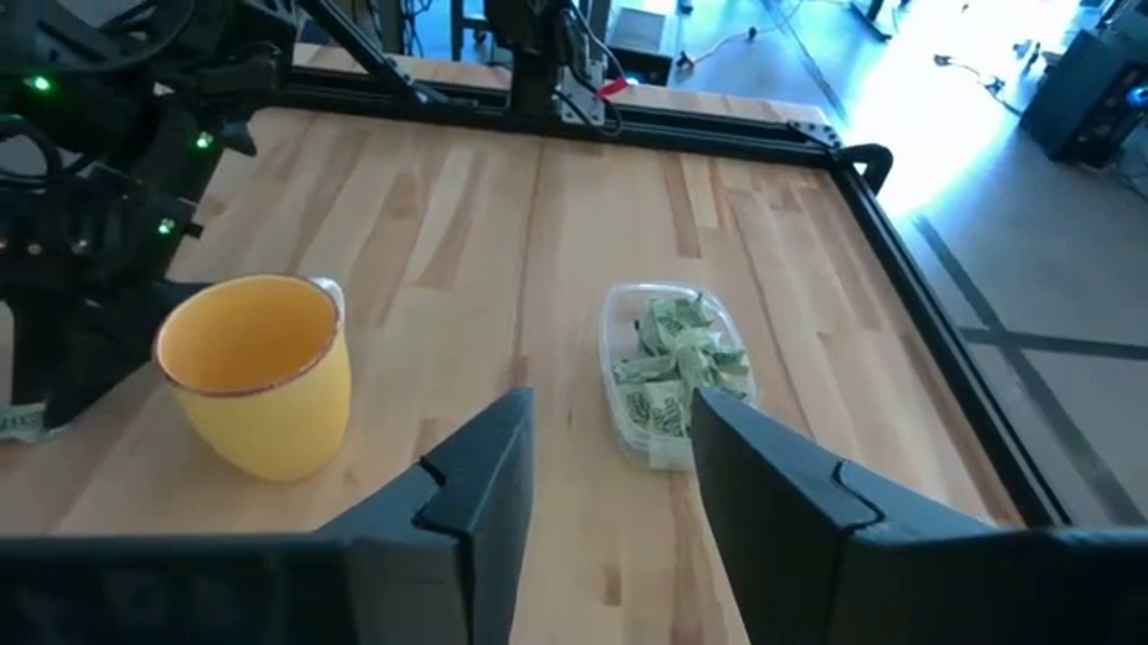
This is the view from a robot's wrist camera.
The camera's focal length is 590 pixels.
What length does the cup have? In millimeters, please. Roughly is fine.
114 mm
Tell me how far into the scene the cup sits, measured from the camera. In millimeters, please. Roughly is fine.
344 mm
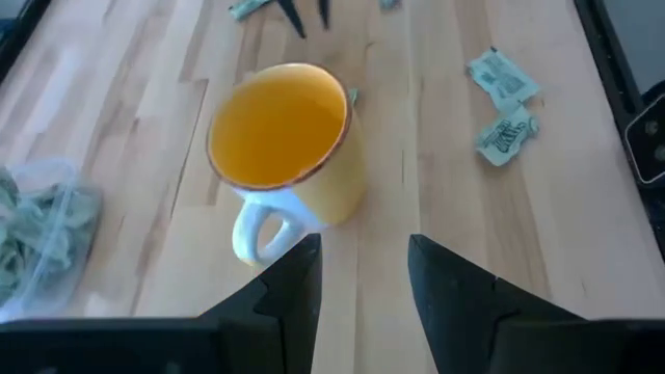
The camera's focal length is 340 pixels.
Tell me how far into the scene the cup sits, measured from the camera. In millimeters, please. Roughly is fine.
232 mm
